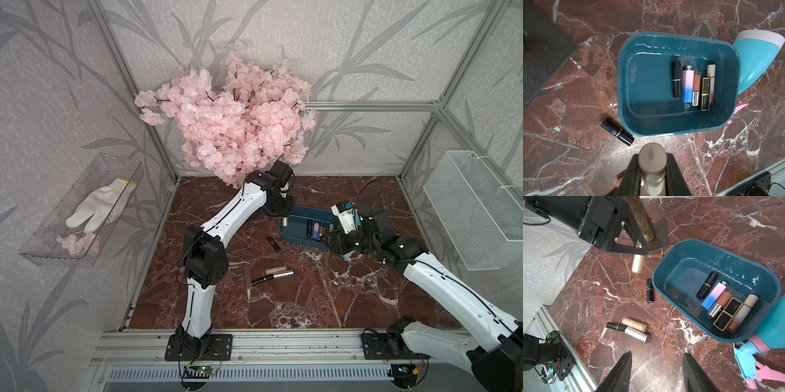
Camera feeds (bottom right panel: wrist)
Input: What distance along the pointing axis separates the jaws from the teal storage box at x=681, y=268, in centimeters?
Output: approx. 28.5 cm
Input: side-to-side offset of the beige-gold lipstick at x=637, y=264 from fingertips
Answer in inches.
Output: left 1.4 in
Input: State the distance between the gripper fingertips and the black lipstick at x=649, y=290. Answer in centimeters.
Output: approx. 26.5 cm
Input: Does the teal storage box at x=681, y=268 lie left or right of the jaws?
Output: right
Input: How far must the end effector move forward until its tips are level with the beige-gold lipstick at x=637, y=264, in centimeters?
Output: approx. 14.8 cm
